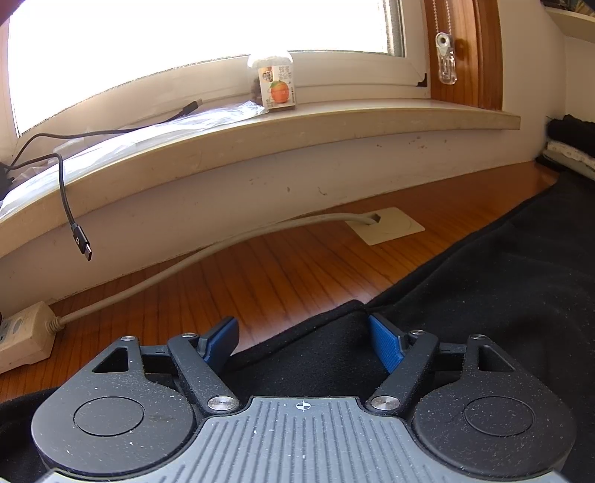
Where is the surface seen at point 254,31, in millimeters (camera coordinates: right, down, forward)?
(-66, -293, 277)

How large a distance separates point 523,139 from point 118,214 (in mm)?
759

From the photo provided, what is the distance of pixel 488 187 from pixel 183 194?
1.376 ft

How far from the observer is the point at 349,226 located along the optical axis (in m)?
0.283

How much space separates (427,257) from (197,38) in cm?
36.6

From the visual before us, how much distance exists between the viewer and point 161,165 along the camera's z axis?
18.2 centimetres

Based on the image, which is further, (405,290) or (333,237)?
(333,237)

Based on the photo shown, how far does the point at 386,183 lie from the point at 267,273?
0.204 m

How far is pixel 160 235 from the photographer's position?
0.249 metres

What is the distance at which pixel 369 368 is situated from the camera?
0.423ft

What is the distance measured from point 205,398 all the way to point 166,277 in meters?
0.201

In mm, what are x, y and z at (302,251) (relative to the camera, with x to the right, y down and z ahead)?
(-2, -2, 255)

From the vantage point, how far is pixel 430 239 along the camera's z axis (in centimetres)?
25.5

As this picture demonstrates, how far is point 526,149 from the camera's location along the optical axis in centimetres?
47.6

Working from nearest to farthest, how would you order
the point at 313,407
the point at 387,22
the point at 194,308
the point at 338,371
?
the point at 313,407 < the point at 338,371 < the point at 194,308 < the point at 387,22

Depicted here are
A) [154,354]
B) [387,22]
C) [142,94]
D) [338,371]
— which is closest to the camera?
[154,354]

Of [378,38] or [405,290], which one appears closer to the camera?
[405,290]

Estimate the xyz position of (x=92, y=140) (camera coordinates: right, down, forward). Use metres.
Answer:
(-0.215, -0.115, 0.204)

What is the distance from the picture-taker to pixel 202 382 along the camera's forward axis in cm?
6.8

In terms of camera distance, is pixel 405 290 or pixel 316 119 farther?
pixel 316 119

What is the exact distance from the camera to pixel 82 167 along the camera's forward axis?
6.35 inches

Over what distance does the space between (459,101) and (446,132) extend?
96mm

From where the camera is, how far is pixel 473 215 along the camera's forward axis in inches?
11.36
